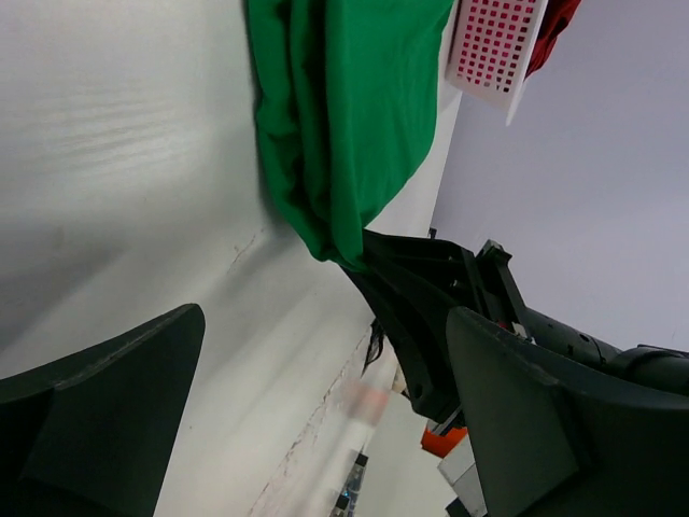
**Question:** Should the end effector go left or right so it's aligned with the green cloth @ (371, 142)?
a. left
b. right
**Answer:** b

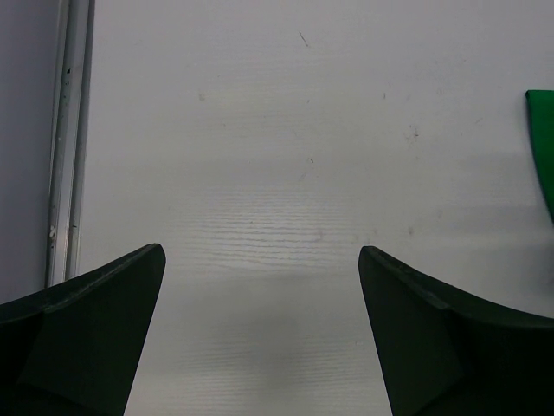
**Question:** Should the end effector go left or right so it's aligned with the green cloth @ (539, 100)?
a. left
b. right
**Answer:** b

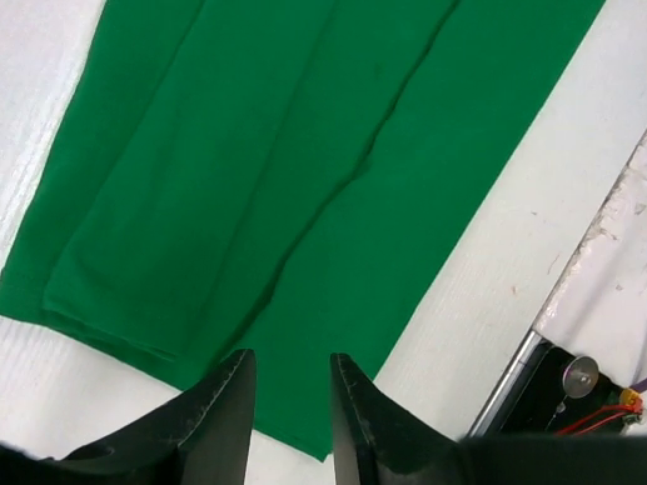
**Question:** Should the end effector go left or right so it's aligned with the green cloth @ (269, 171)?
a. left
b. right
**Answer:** a

